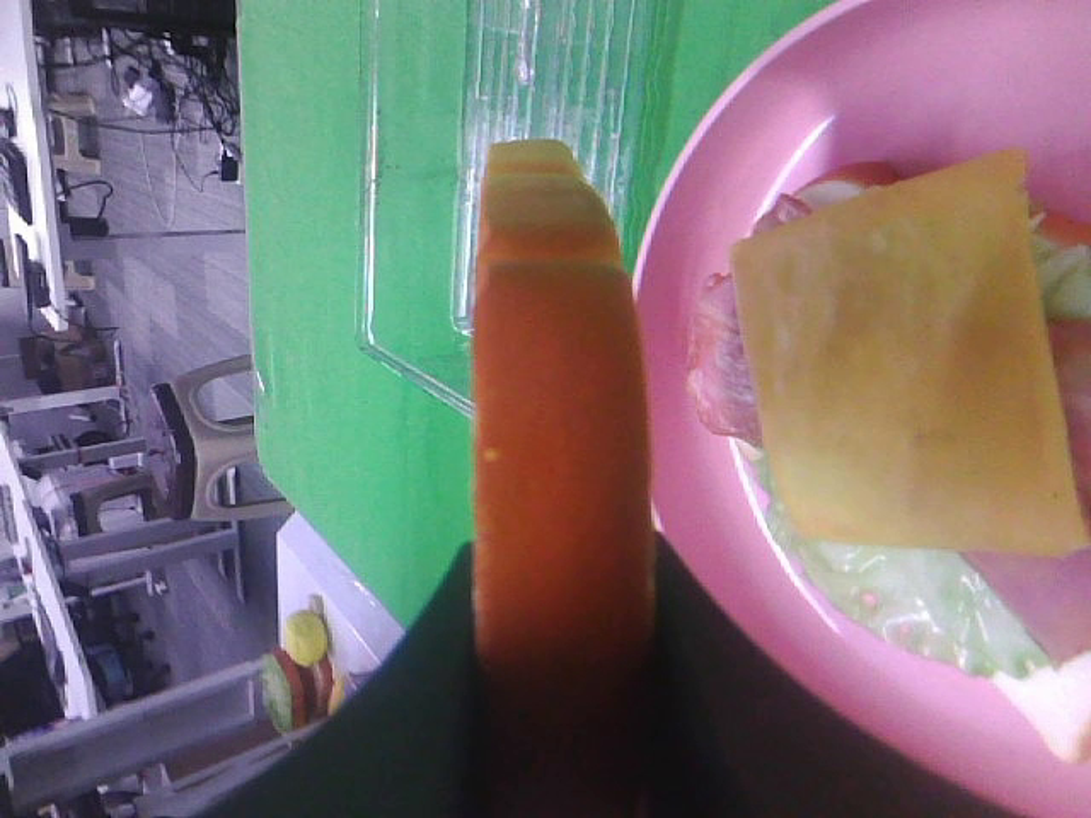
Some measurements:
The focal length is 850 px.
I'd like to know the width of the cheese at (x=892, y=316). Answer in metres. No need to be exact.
Approximately 0.07 metres.
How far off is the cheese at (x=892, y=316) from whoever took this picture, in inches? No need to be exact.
I'd estimate 7 inches.
